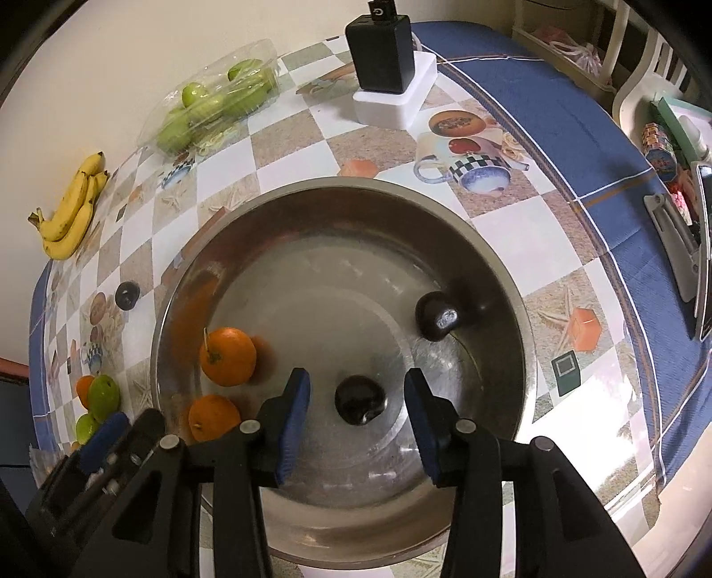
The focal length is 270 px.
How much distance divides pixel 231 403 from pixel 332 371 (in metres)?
0.070

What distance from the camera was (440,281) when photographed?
155 mm

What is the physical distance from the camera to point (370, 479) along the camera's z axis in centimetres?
14.0

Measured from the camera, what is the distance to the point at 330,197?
0.514ft

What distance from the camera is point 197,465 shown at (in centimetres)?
6.0

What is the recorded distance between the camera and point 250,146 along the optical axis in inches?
8.67

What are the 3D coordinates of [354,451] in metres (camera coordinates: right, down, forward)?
(0.000, 0.087, 0.146)

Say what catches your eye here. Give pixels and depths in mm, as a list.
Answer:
- steel bowl (337, 184): 151 mm

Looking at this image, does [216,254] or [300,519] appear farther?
[216,254]

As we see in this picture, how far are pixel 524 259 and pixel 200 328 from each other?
0.229m

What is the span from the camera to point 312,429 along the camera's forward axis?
15.4 cm

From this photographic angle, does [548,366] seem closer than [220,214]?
Yes

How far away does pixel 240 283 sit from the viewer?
7.15 inches

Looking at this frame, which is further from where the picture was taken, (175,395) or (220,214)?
(220,214)

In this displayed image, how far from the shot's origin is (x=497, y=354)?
0.128 metres

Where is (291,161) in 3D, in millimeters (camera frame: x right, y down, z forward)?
(-54, -122, 204)

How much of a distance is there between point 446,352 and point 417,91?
8.25 inches

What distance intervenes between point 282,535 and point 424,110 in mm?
344
